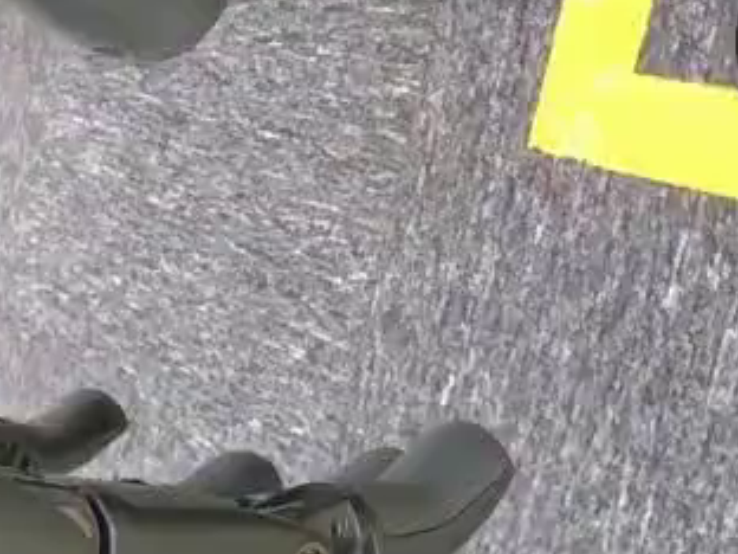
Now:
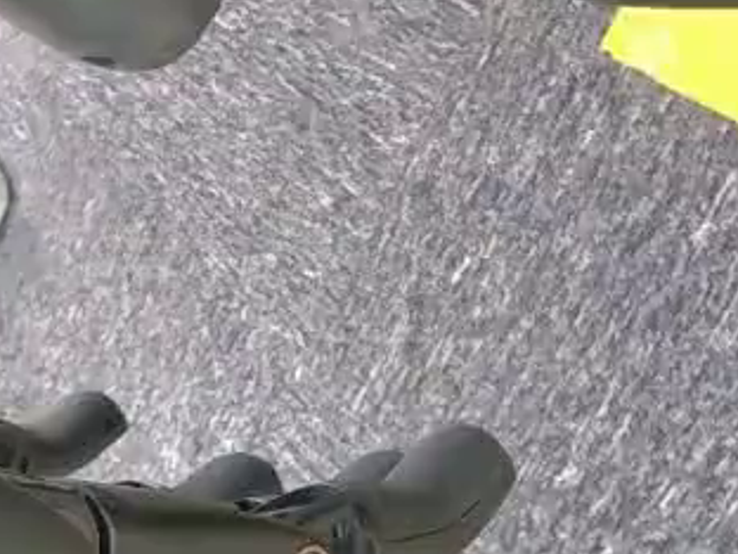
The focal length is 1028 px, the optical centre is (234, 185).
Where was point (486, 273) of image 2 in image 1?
[473, 388]
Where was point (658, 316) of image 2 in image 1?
[652, 389]
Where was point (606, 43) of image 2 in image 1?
[533, 139]
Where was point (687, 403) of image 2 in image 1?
[704, 471]
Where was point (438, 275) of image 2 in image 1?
[426, 402]
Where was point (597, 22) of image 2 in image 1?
[519, 124]
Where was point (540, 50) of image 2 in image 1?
[473, 160]
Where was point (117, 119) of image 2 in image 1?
[74, 321]
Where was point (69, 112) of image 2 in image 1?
[25, 325]
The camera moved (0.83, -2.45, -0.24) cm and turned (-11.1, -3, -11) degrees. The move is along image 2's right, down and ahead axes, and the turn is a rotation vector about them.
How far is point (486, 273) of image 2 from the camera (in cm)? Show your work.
In image 1: (473, 388)
Lens distortion: small
Corrected for the turn = (473, 388) rotated by (11.1, 3, 11) degrees = (500, 235)
Shift in y = 235 - 273 = -38 px
Pixels from centre = 235 - 185 = 50 px
Depth = (focal length · move down - pixels from centre · move ahead) / shift = (1028 · (-2.45) - 50 · (-0.24)) / (-38) = (-2518.6 - (-12)) / (-38) = -2506.6 / (-38) = 66.0 cm
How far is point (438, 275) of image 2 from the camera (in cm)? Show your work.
In image 1: (426, 402)
Lens distortion: small
Corrected for the turn = (426, 402) rotated by (11.1, 3, 11) degrees = (451, 239)
Shift in y = 239 - 275 = -36 px
Pixels from centre = 239 - 185 = 54 px
Depth = (focal length · move down - pixels from centre · move ahead) / shift = (1028 · (-2.45) - 54 · (-0.24)) / (-36) = (-2518.6 - (-12.96)) / (-36) = -2505.64 / (-36) = 69.6 cm
